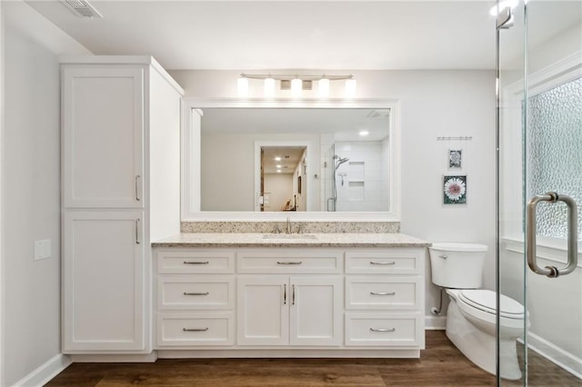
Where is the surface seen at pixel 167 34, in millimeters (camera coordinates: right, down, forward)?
(-876, -1128, 2168)

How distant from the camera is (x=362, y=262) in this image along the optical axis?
7.18 feet

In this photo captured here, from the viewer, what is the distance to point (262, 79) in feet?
8.88

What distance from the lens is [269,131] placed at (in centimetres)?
279

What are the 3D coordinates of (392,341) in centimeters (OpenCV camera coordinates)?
(72, 105, 216)

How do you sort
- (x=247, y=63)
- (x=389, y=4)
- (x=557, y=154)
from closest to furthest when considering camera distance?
1. (x=557, y=154)
2. (x=389, y=4)
3. (x=247, y=63)

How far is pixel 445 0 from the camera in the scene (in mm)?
1803

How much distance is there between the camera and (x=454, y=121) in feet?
9.01

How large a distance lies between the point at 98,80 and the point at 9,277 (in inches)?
51.8

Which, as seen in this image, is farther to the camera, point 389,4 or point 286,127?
point 286,127

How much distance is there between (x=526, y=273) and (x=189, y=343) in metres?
2.04

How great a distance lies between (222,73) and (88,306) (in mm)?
2102

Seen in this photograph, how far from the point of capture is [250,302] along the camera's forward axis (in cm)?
217

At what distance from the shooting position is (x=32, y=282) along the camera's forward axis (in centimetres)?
186

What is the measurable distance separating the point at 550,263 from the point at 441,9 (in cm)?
158

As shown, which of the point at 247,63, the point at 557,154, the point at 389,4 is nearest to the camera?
the point at 557,154

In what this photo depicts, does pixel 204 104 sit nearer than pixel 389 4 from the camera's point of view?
No

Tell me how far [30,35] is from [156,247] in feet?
4.95

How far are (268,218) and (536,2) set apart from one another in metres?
2.19

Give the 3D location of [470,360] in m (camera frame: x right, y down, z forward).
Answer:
(1.31, 1.21, 2.22)

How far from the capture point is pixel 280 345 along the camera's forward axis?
216 cm

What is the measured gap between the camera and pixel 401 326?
217cm

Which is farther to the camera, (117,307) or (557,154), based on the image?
(117,307)
